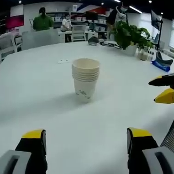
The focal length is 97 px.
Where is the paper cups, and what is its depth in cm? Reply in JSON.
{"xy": [85, 78], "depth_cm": 23.8}
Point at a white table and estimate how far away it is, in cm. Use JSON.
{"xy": [29, 113], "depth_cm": 24.8}
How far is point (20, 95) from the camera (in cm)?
30.5
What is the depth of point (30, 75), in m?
0.43
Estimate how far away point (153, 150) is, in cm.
5.2
